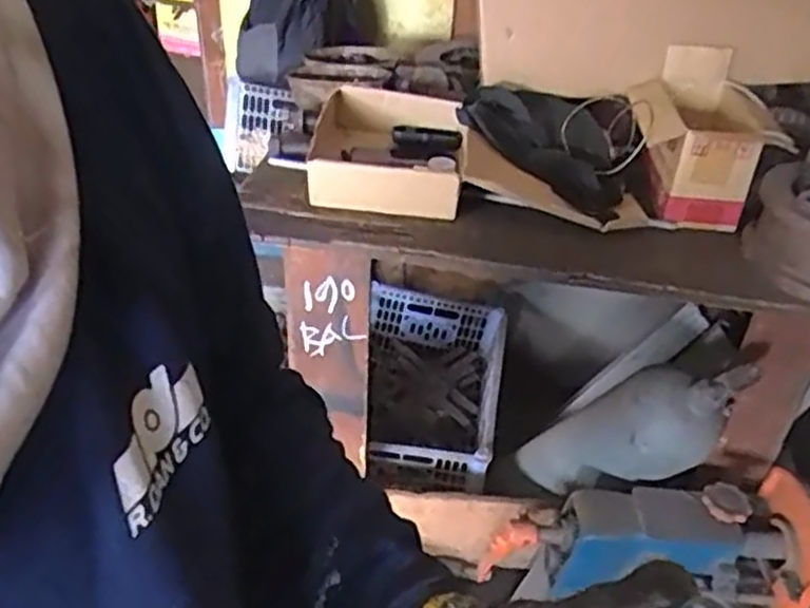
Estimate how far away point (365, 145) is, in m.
1.133
